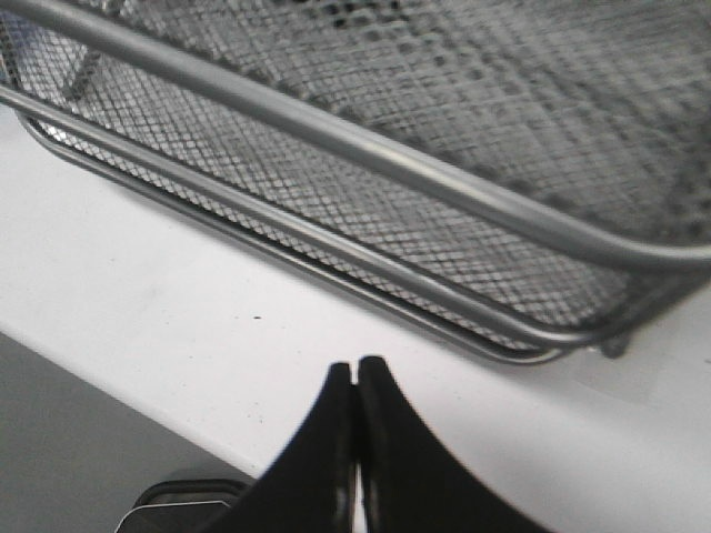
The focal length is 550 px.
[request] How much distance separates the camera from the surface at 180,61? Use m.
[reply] about 0.148 meters
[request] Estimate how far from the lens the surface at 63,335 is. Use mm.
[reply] about 263 millimeters
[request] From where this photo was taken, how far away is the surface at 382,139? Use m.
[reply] about 0.137 meters
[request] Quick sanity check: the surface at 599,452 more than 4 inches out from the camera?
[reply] yes
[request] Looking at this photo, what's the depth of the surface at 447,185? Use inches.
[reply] about 5.3 inches
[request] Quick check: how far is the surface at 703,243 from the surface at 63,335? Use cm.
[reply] about 26.1 centimeters
